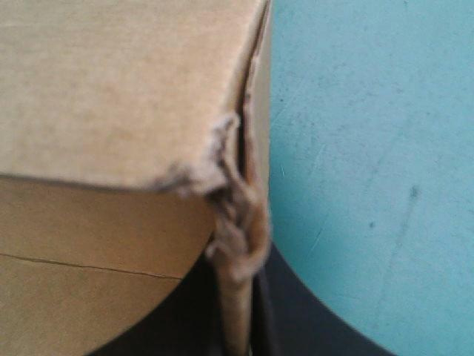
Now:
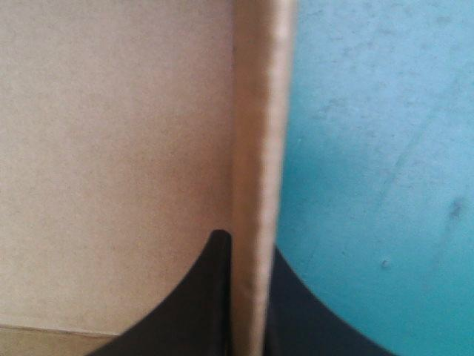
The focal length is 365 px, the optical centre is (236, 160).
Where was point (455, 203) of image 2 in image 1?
[414, 188]
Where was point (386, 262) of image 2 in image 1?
[373, 223]
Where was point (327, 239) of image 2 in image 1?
[337, 205]
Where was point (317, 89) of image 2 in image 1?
[334, 119]
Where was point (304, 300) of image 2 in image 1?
on the gripper
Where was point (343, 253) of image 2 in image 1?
[346, 215]
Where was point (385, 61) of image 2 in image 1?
[370, 107]
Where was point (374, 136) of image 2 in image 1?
[365, 146]
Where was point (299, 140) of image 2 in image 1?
[323, 145]
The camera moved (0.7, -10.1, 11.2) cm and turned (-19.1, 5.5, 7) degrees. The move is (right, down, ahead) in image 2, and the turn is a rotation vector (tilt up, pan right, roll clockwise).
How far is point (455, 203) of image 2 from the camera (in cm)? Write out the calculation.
In image 1: (414, 188)
Lens distortion: small
With the camera's turn undone = (414, 188) rotated by (19.1, -5.5, -7) degrees = (373, 46)
Parallax in y = 46 - 203 = -157 px
Pixels from centre = 46 - 160 = -114 px
Depth = (focal length * move down - pixels from centre * move ahead) / parallax = (365 * (-10.1) - (-114) * 11.2) / (-157) = (-3686.5 - (-1276.8)) / (-157) = -2409.7 / (-157) = 15.3 cm
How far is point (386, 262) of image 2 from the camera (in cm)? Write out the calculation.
In image 1: (373, 223)
Lens distortion: small
With the camera's turn undone = (373, 223) rotated by (19.1, -5.5, -7) degrees = (334, 86)
Parallax in y = 86 - 262 = -176 px
Pixels from centre = 86 - 160 = -74 px
Depth = (focal length * move down - pixels from centre * move ahead) / parallax = (365 * (-10.1) - (-74) * 11.2) / (-176) = (-3686.5 - (-828.8)) / (-176) = -2857.7 / (-176) = 16.2 cm
